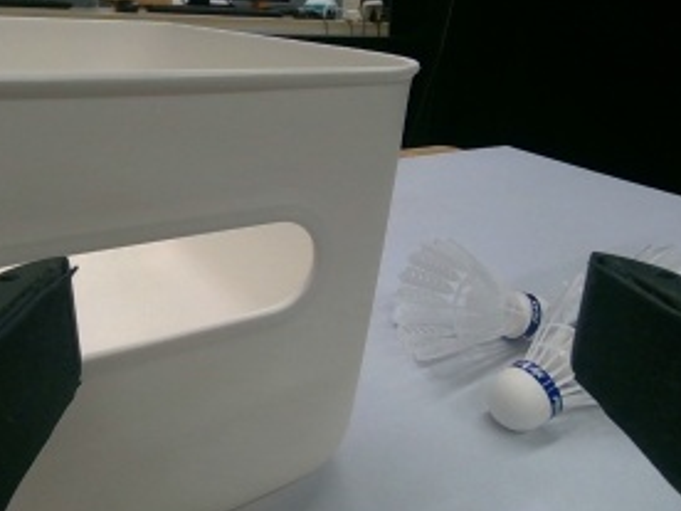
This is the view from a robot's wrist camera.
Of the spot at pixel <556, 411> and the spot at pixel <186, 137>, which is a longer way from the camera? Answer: The spot at pixel <556, 411>.
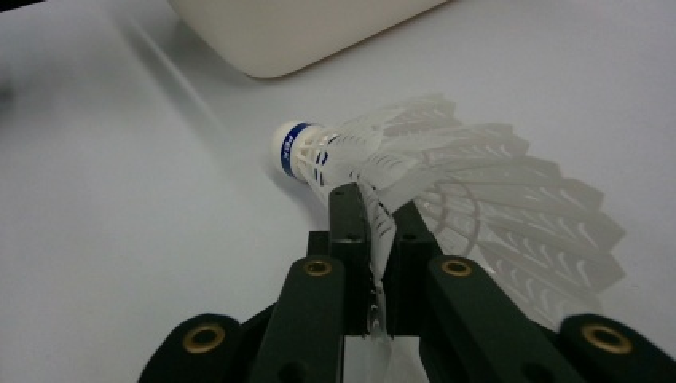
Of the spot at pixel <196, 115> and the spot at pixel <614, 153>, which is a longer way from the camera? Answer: The spot at pixel <196, 115>.
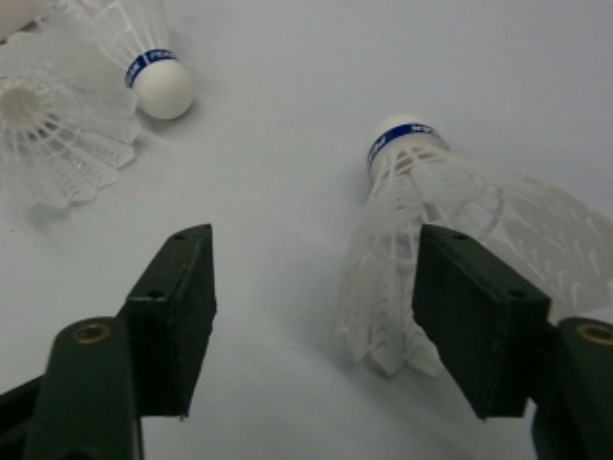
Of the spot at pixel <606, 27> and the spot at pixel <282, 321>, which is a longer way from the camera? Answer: The spot at pixel <606, 27>.
